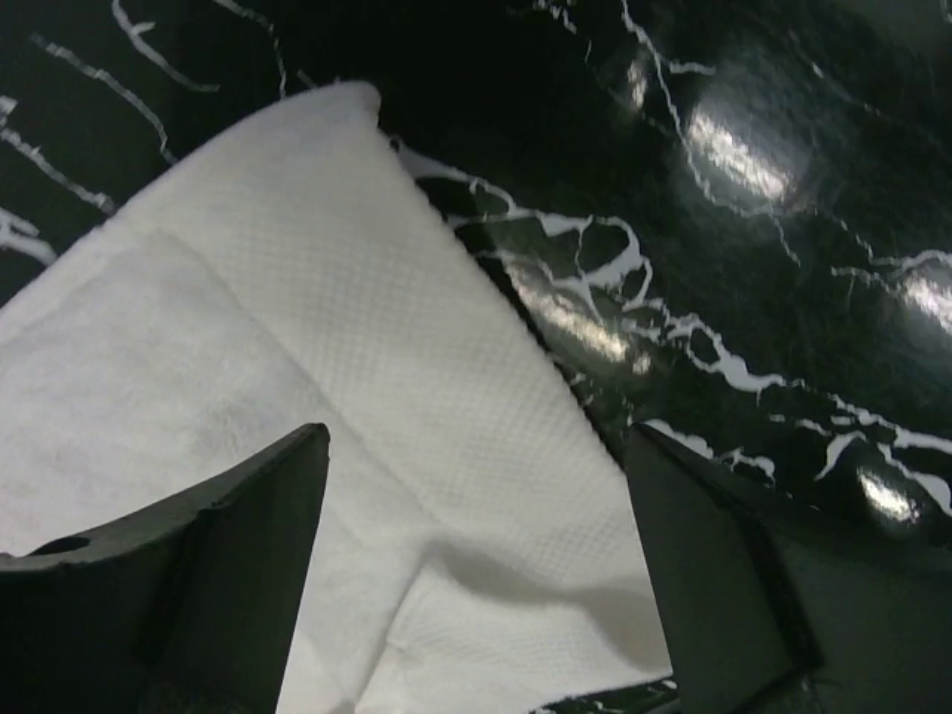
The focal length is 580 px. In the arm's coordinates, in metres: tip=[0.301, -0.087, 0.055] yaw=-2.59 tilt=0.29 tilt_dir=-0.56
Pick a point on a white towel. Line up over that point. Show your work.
White towel: at (283, 286)
Where the gripper would land: (494, 347)
Gap right in the picture ≈ -0.065 m
Gap up in the picture ≈ 0.019 m
Picture right, in the arm's axes = (cos(yaw), sin(yaw)) = (cos(-2.59), sin(-2.59)) = (-0.852, -0.524)
Picture up, in the arm's axes = (-sin(yaw), cos(yaw)) = (0.524, -0.852)
Move = gap right × picture right + gap up × picture up = -0.065 × (-0.852, -0.524) + 0.019 × (0.524, -0.852) = (0.065, 0.018) m
New position = tip + move = (0.301, -0.087) + (0.065, 0.018) = (0.366, -0.069) m
Length of the move = √(0.065² + 0.018²) = 0.067 m
Lined up before the move (within 0.02 m)? 0.067 ≥ 0.02, so no
